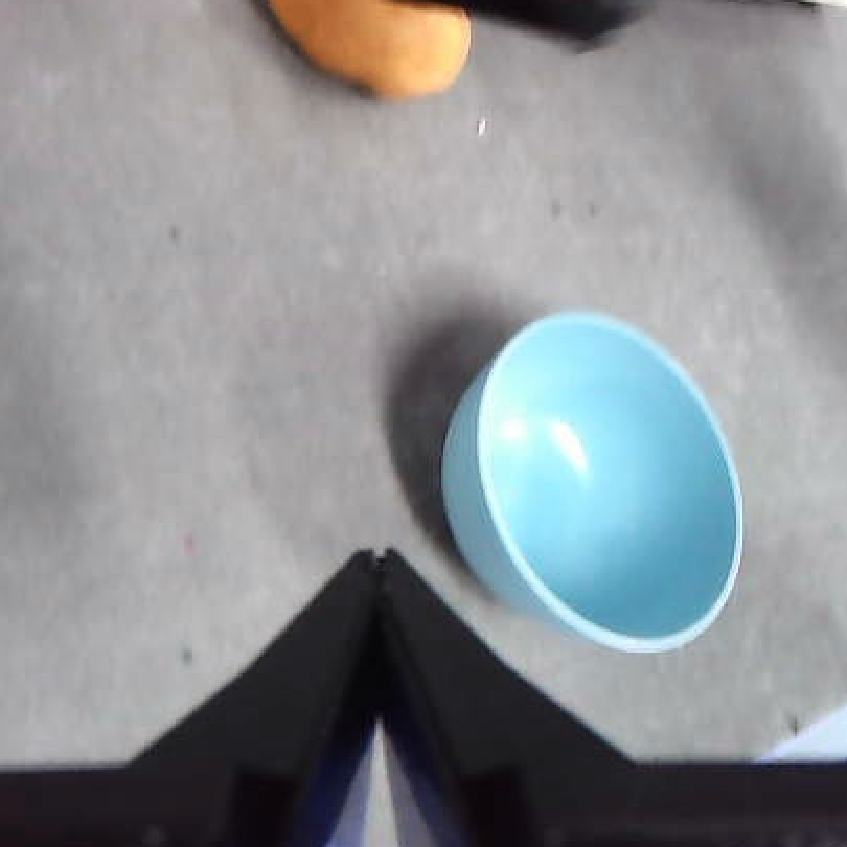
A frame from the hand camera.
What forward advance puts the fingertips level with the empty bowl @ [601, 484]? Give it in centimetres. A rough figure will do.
Approx. 24 centimetres
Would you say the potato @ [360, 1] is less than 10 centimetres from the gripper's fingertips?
No
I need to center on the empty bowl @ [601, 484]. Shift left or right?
Right
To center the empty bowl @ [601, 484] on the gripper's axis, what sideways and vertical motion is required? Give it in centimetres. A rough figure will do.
Right: 9 centimetres and down: 10 centimetres
